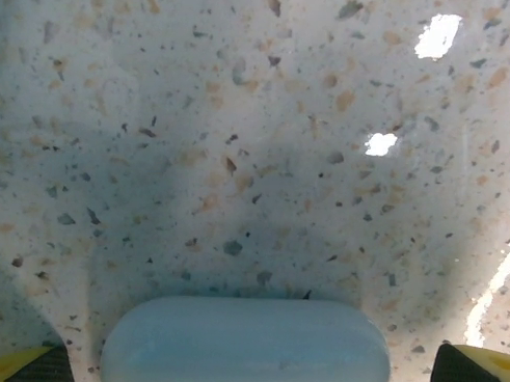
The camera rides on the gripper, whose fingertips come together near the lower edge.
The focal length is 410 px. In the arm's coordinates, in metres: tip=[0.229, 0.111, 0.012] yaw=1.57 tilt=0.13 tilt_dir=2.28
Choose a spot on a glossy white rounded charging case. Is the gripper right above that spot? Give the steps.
Glossy white rounded charging case: at (212, 378)
Going straight down, the gripper lands at: (250, 366)
Offset right in the picture: about -0.009 m
Offset up in the picture: about 0.009 m, ignoring height (the point only appears below the landing spot because of the viewpoint)
Picture right, in the arm's axes = (cos(yaw), sin(yaw)) = (cos(1.57), sin(1.57)) = (0.001, 1.000)
Picture up, in the arm's axes = (-sin(yaw), cos(yaw)) = (-1.000, 0.001)
Move = offset right * picture right + offset up * picture up = -0.009 * (0.001, 1.000) + 0.009 * (-1.000, 0.001) = (-0.009, -0.009) m
Goal = tip + move = (0.229, 0.111) + (-0.009, -0.009) = (0.220, 0.102) m
Distance to move = sqrt((-0.009)^2 + (-0.009)^2) = 0.013 m
Lined up (within 0.02 m)? 0.013 < 0.02, so yes
